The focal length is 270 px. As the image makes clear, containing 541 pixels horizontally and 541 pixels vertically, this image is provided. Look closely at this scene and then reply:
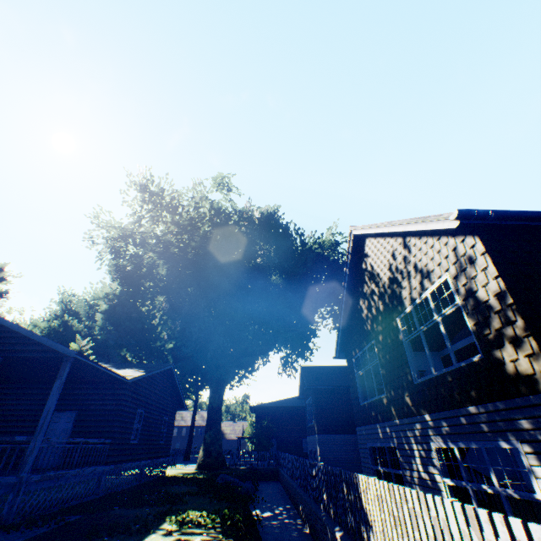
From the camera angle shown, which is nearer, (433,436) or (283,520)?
(433,436)

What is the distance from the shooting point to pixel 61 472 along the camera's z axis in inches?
364

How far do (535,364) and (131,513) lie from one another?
1166 cm

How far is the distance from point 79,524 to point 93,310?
2365 centimetres

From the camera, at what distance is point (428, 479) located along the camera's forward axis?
7.25 m

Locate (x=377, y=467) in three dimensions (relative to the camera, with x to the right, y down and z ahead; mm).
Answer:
(4074, 7487, 10305)

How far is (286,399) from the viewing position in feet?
140

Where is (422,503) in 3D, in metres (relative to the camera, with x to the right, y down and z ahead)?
(1.95, 2.99, 3.48)

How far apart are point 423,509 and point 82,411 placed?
49.6 feet

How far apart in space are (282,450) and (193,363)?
19886 mm

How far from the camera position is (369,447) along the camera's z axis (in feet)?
36.9

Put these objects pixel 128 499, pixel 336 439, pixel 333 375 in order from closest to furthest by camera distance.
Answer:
pixel 128 499 → pixel 336 439 → pixel 333 375

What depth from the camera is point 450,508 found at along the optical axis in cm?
297

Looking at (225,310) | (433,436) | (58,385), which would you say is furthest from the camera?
(225,310)

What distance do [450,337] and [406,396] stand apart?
8073 mm

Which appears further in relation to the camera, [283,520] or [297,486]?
[297,486]

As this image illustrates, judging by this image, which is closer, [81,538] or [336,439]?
[81,538]

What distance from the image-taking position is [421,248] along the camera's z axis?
25.4ft

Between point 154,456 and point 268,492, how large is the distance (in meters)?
8.42

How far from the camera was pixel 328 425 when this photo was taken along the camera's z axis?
69.7 ft

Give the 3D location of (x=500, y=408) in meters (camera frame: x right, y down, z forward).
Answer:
(4.36, 2.61, 5.12)

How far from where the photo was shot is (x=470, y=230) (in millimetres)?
5945

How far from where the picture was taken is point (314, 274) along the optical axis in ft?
104
